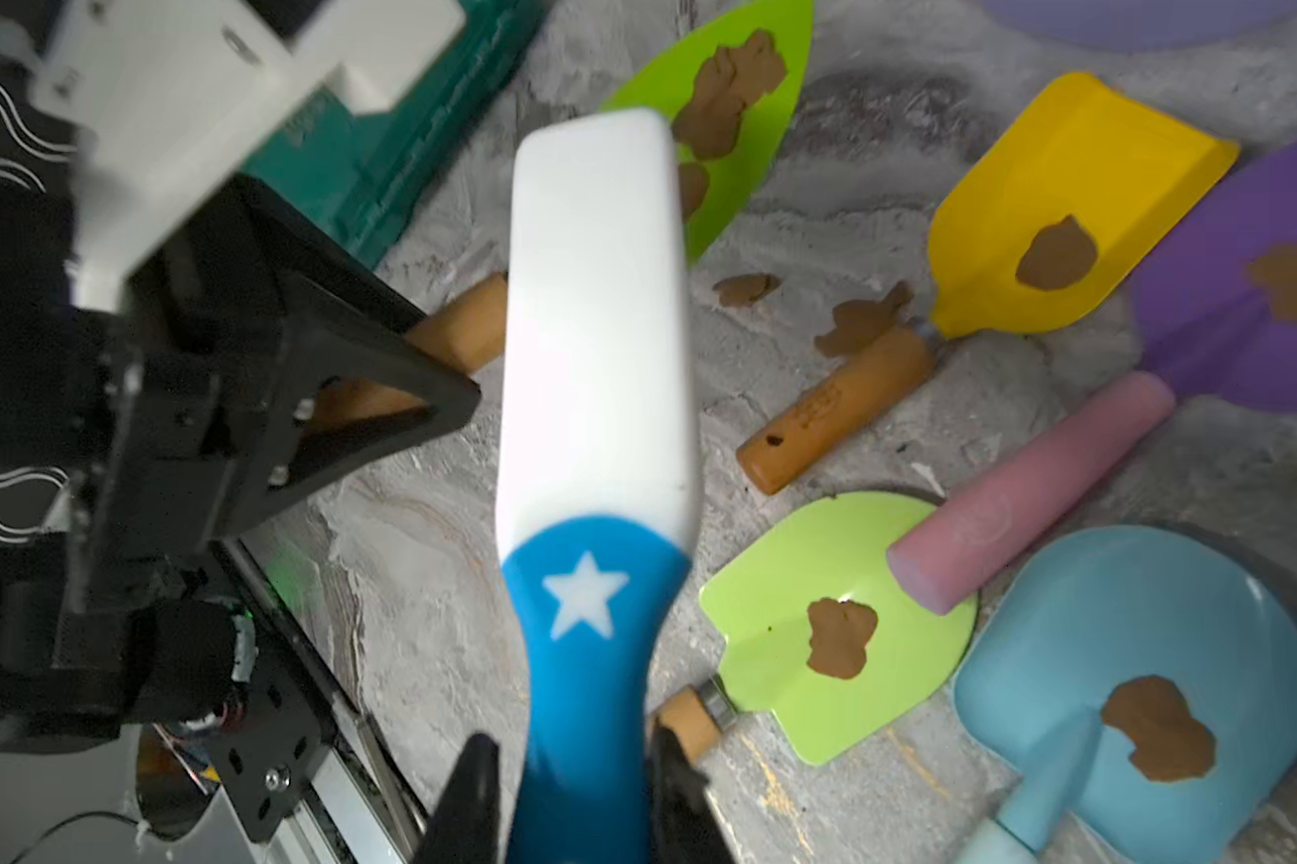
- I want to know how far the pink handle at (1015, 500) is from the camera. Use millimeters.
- approx. 215 millimeters
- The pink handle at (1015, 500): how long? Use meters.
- approx. 0.11 meters
